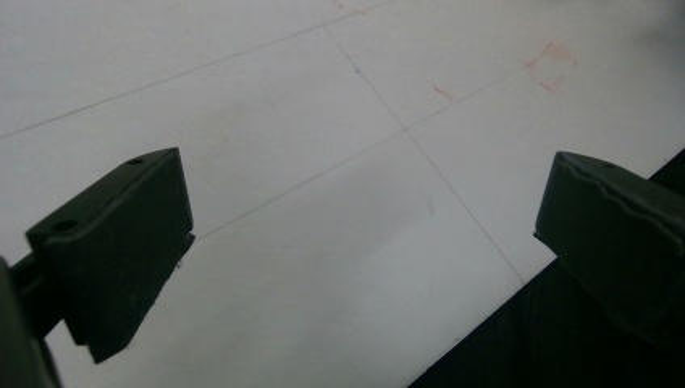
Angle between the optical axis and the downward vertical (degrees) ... 25
